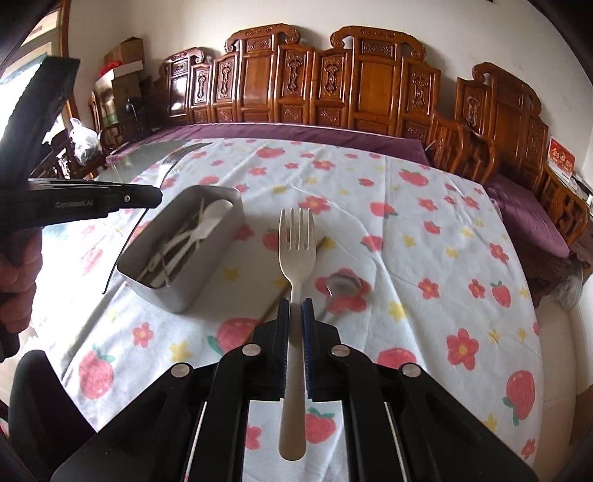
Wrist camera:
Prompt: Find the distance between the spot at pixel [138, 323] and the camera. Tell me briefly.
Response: The distance between the lens and the spot at pixel [138, 323] is 24.4 cm.

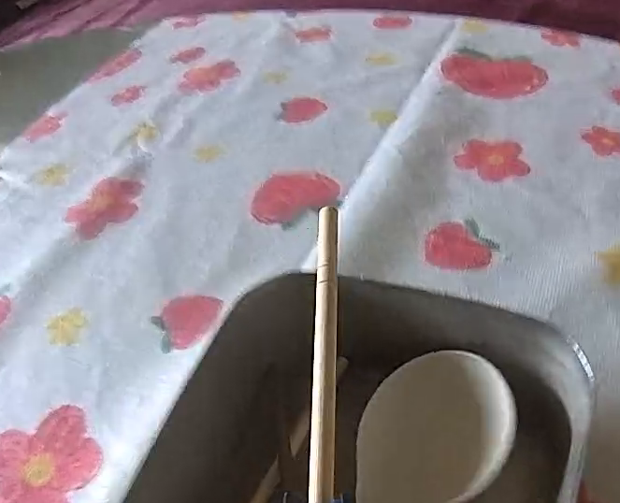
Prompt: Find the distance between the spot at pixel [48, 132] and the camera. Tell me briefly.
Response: The distance between the lens and the spot at pixel [48, 132] is 47.4 cm.

